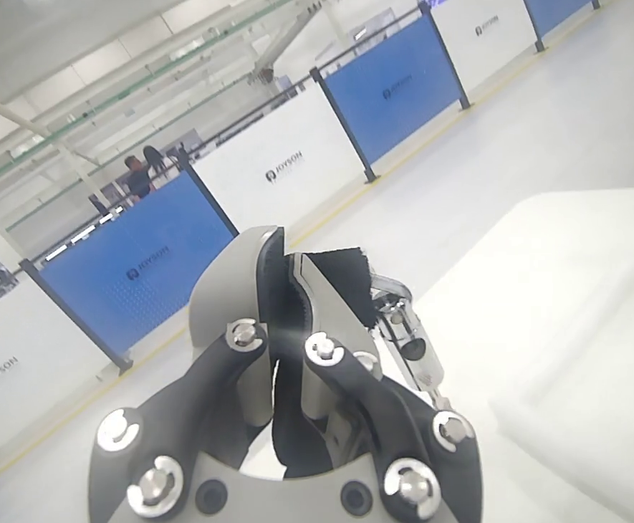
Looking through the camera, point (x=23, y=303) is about 2.40 m away.
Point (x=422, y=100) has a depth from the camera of 3.20 m.
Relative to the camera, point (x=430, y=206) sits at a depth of 2.42 m.
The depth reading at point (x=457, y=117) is 3.52 m.
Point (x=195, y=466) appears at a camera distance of 0.06 m.
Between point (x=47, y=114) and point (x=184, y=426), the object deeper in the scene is point (x=47, y=114).
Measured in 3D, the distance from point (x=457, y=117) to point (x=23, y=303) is 4.23 m.
